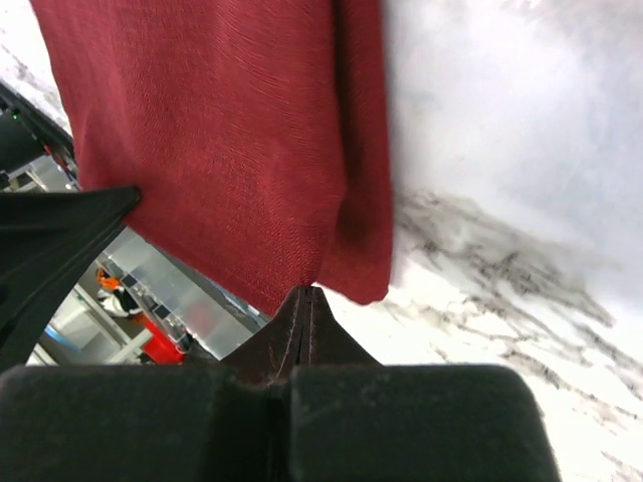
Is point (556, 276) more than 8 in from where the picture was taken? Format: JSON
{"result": false}

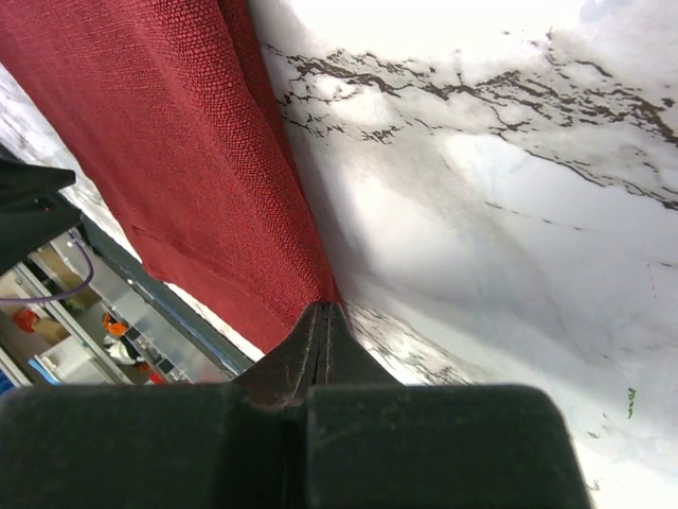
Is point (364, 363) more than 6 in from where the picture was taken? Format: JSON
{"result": false}

